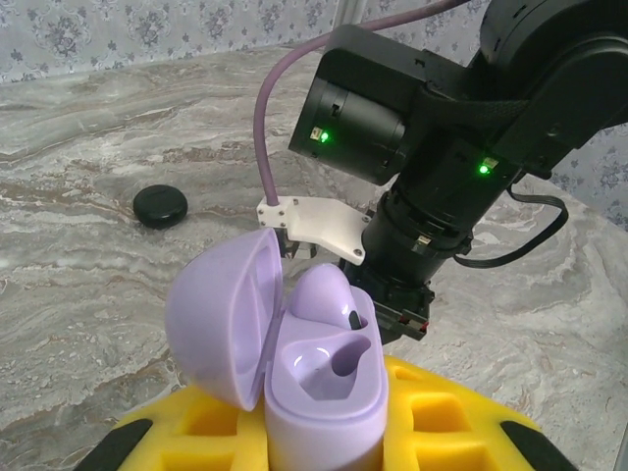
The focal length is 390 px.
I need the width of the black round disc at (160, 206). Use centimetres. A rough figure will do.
Maybe 5 centimetres.
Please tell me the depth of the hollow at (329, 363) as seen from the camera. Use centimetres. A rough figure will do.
Estimated at 7 centimetres.
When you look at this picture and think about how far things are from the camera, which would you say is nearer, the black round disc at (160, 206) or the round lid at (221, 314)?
I'd say the round lid.
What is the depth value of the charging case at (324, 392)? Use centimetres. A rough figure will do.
The depth is 7 centimetres.
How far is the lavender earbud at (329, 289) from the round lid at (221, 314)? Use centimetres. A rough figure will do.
Close to 3 centimetres.
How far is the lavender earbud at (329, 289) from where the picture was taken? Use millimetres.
The depth is 78 millimetres.
